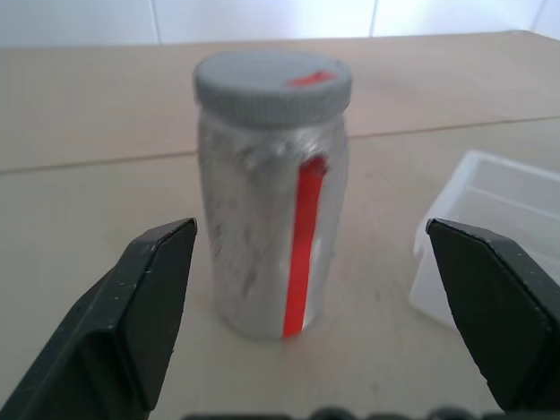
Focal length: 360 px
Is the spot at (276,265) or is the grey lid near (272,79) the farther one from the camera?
It's the spot at (276,265).

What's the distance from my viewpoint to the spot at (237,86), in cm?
It's about 10.5 centimetres away.

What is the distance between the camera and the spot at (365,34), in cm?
About 69.9 centimetres.

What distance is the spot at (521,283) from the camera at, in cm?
Close to 6.7 centimetres.

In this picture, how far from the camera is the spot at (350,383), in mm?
Close to 147 millimetres.

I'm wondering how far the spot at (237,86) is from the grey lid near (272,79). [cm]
Straight line: 1.2 centimetres.

